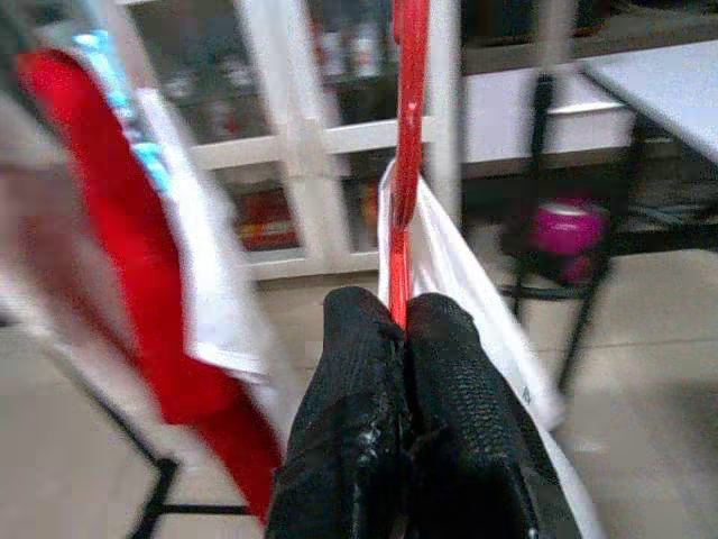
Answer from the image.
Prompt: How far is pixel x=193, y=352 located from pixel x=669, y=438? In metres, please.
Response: 0.958 metres

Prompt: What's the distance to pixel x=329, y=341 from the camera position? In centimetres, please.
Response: 7.8 centimetres

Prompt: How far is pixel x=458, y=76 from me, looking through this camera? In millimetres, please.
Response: 986 millimetres

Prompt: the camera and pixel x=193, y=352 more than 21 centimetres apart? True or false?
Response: true

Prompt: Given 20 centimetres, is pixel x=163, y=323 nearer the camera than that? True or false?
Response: false

